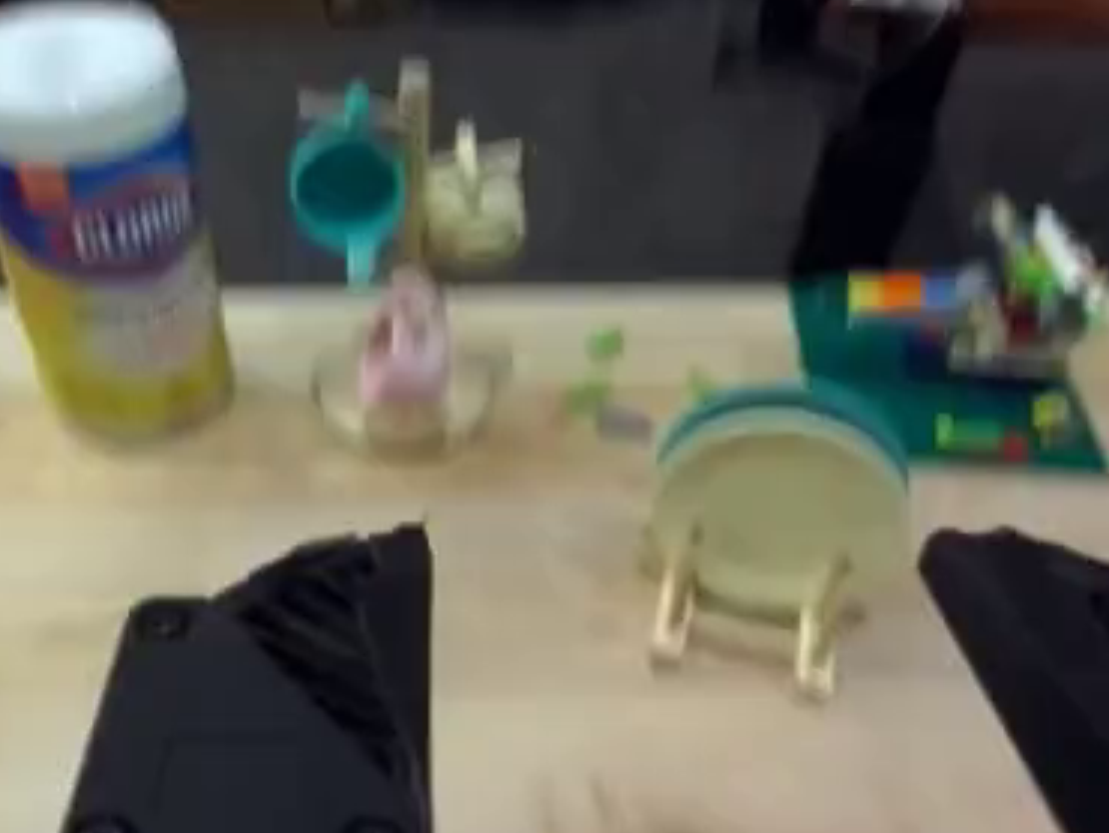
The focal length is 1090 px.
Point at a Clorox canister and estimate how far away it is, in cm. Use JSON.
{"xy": [64, 88], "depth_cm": 49.1}
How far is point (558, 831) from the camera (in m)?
0.469
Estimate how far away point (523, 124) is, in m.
2.665
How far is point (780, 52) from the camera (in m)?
2.893
